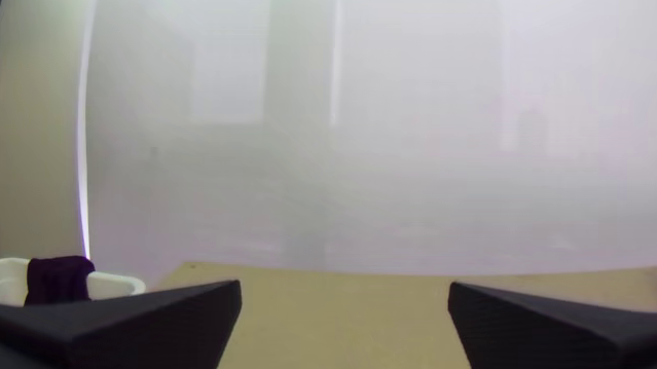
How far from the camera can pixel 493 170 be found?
2.102 ft

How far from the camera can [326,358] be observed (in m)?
0.281

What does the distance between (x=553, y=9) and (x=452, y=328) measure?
68.2cm

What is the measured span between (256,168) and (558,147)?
0.617m

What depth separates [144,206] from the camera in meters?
0.695

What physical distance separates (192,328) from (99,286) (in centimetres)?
48.7

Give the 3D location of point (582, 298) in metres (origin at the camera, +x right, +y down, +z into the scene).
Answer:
(0.340, 0.150, 0.369)

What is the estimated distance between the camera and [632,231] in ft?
2.083

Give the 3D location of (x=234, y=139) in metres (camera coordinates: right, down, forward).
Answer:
(-0.179, -0.087, 0.662)

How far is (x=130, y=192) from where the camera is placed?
693mm

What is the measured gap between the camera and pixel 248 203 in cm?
68.0

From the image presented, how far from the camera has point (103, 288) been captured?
432mm

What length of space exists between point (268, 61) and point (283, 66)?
30 millimetres

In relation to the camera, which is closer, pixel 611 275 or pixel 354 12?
pixel 611 275

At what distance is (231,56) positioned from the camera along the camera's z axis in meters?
0.638

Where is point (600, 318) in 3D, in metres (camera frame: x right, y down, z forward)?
(0.052, 0.025, 0.050)

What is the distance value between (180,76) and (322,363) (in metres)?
0.602

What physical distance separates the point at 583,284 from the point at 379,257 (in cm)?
38.6

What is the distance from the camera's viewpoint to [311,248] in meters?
0.686

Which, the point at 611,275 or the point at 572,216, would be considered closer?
the point at 611,275

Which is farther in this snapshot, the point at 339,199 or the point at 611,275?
the point at 339,199
